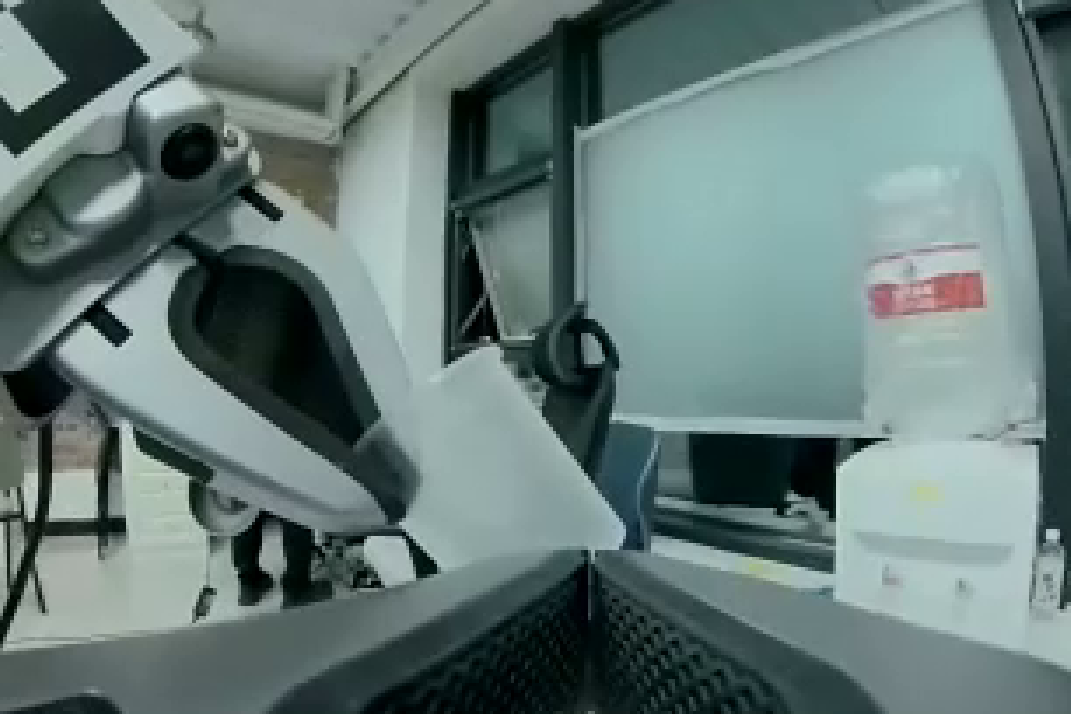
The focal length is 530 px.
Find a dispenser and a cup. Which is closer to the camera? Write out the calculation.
Dispenser: at (943, 516), depth ≈ 65.8 cm
Cup: at (495, 460), depth ≈ 15.1 cm
Depths: 15.1 < 65.8
Closer to the camera: cup
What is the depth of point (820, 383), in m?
1.519
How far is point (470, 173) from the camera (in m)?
2.975
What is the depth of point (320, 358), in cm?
15.6
